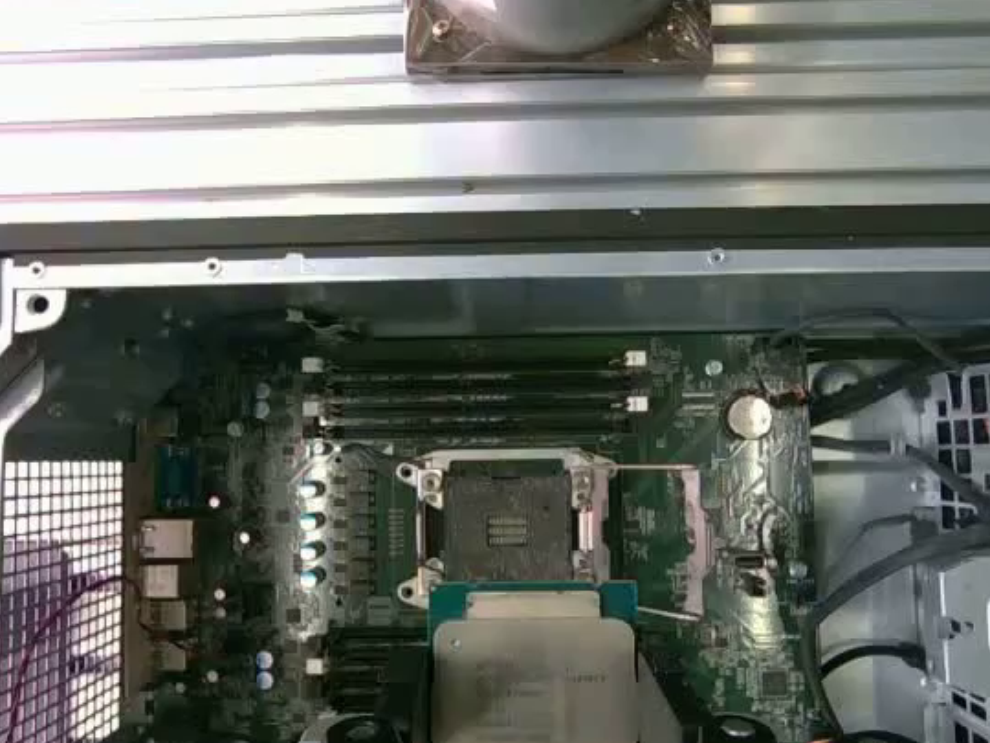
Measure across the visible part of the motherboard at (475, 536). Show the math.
Real size ≈ 30.0 cm
Edges: (141, 541), (809, 532)
Apparent size = √((809 − 141)² + (541 − 532)²) = 668 px
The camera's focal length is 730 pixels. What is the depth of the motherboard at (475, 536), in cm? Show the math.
Distance = focal length × real size ÷ apparent size = 730 × 30.0 ÷ 668 = 32.8 cm
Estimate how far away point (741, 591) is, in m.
0.335
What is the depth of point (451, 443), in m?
0.343
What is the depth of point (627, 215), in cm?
19.8
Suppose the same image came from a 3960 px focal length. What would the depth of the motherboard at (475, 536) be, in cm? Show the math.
Distance = focal length × real size ÷ apparent size = 3960 × 30.0 ÷ 668 = 177.8 cm
